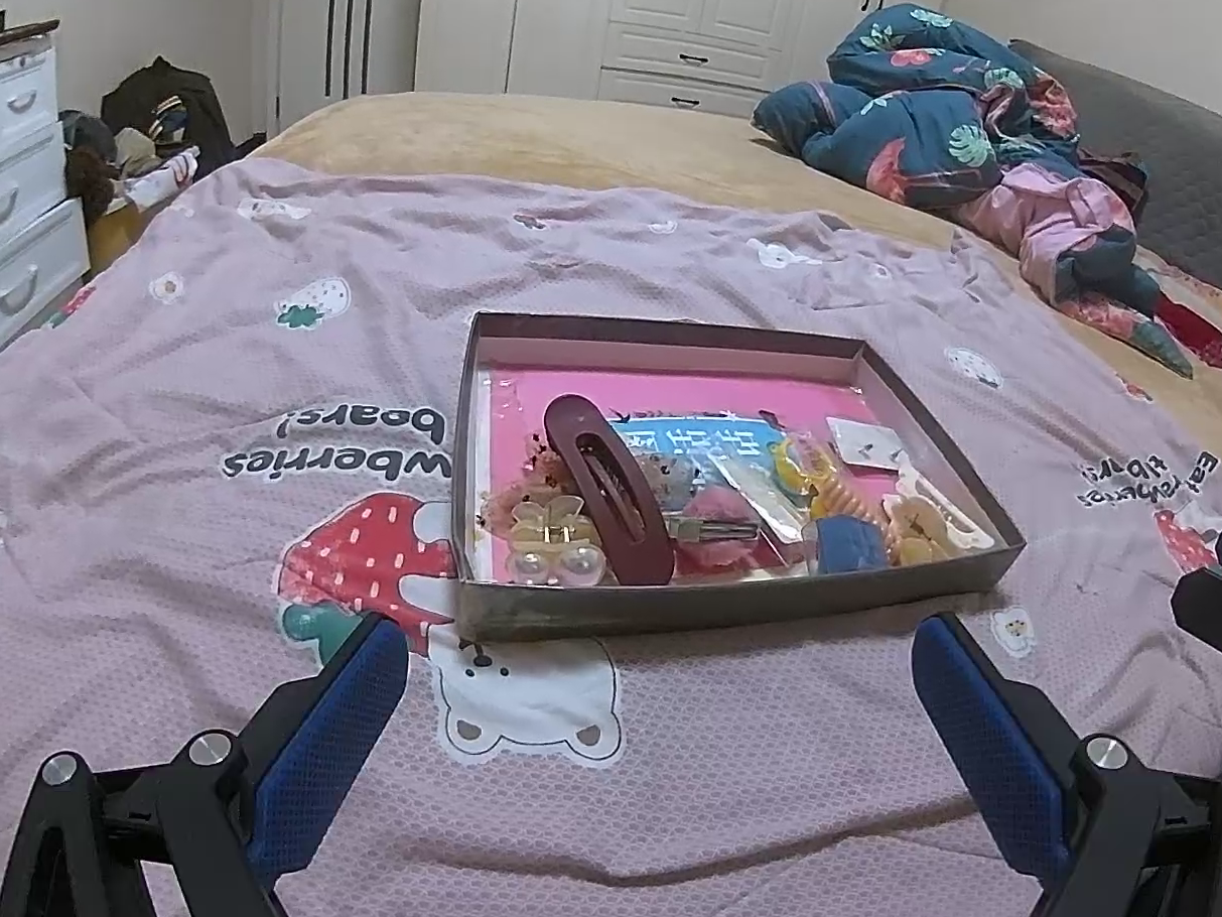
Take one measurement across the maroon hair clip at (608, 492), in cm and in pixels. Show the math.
Actual span: about 3.2 cm
Edges: (584, 504), (644, 475)
Span in pixels = sqrt((644 - 584)^2 + (504 - 475)^2) = 67 px
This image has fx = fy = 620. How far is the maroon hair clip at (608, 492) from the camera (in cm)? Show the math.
Depth = focal length * actual span / span in pixels = 620 * 3.2 / 67 = 29.6 cm
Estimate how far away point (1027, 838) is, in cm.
6.1
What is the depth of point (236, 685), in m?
0.195
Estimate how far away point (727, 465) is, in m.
0.341
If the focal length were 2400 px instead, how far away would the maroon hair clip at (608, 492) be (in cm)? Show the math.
Depth = focal length * actual span / span in pixels = 2400 * 3.2 / 67 = 114.6 cm
